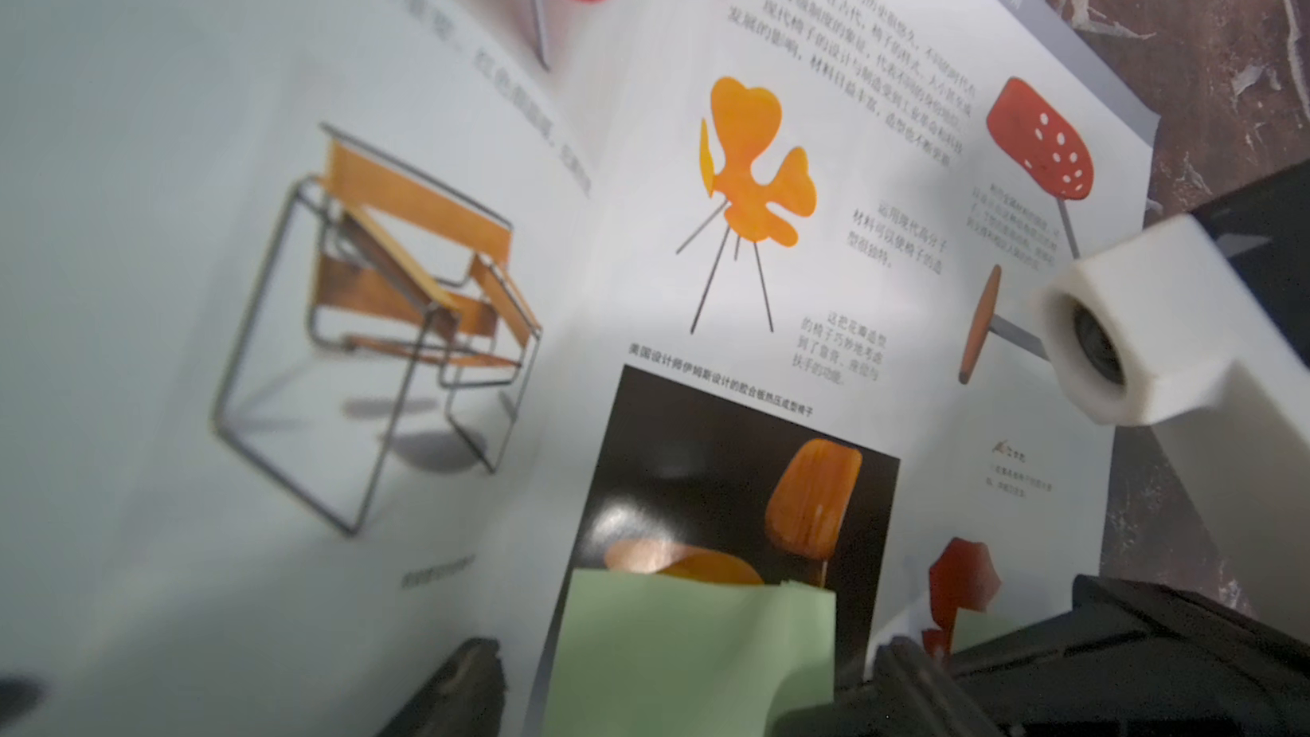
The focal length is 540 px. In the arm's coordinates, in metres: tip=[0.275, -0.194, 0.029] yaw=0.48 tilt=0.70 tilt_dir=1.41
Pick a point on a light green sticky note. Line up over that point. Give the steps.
Light green sticky note: pixel (684, 707)
Where the gripper would land: (654, 626)
Gap right in the image ~ 0.006 m
Gap up in the image ~ -0.016 m
Image right, in the arm's axes = (cos(yaw), sin(yaw)) = (cos(0.48), sin(0.48)) = (0.887, 0.462)
Image up, in the arm's axes = (-sin(yaw), cos(yaw)) = (-0.462, 0.887)
Move = gap right * image right + gap up * image up = 0.006 * (0.887, 0.462) + (-0.016) * (-0.462, 0.887) = (0.013, -0.011) m
Target = tip + move = (0.275, -0.194) + (0.013, -0.011) = (0.288, -0.205) m
Length of the move = sqrt(0.013**2 + (-0.011)**2) = 0.017 m
Lined up to begin with (within 0.02 m)? 0.017 < 0.02, so yes
